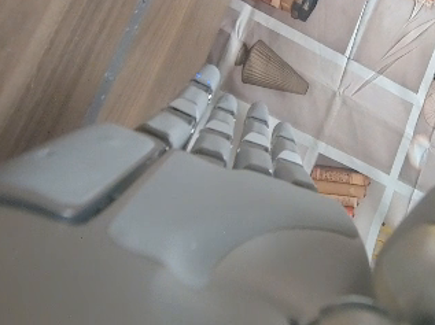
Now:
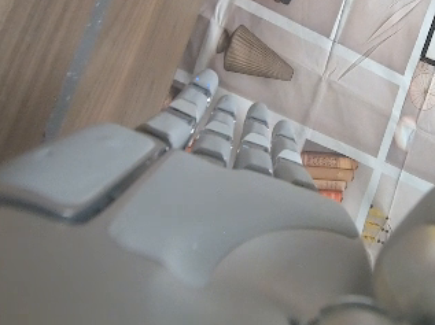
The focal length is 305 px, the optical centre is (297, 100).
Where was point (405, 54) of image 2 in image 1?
[419, 72]
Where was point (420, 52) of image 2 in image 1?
[434, 72]
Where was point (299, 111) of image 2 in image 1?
[314, 126]
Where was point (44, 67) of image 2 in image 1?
[86, 66]
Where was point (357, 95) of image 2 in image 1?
[371, 111]
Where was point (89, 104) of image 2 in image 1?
[120, 106]
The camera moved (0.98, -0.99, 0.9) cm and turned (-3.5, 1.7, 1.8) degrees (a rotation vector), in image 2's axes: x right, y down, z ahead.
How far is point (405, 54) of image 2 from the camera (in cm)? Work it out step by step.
In image 1: (419, 72)
Lens distortion: small
Without the rotation = (419, 72) rotated by (3.5, -1.7, -1.8) degrees = (408, 50)
Shift in y = 50 − 54 = -4 px, too small to triangulate
Depth ≈ 56.3 cm
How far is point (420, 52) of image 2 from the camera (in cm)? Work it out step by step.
In image 1: (434, 72)
Lens distortion: small
Without the rotation = (434, 72) rotated by (3.5, -1.7, -1.8) degrees = (423, 49)
Shift in x = 423 − 420 = 3 px, too small to triangulate
Depth ≈ 56.7 cm
